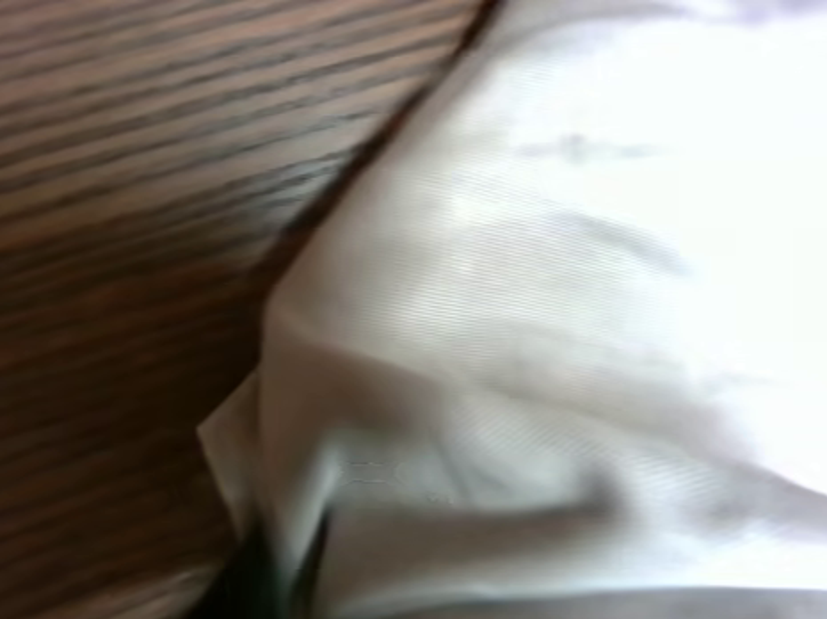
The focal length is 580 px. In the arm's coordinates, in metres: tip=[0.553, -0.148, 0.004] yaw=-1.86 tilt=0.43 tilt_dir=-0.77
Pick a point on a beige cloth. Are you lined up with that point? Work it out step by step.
Beige cloth: at (573, 397)
Where the gripper would land: (332, 521)
Error right in the image ≈ 0.045 m
Error up in the image ≈ 0.018 m
Image right, in the arm's axes = (cos(yaw), sin(yaw)) = (cos(-1.86), sin(-1.86)) = (-0.285, -0.958)
Image up, in the arm's axes = (-sin(yaw), cos(yaw)) = (0.958, -0.285)
Move = error right × image right + error up × image up = 0.045 × (-0.285, -0.958) + 0.018 × (0.958, -0.285) = (0.004, -0.048) m
Goal = tip + move = (0.553, -0.148) + (0.004, -0.048) = (0.557, -0.196) m
Length of the move = √(0.004² + (-0.048)²) = 0.048 m
Lined up (within 0.02 m)? 0.048 ≥ 0.02, so no
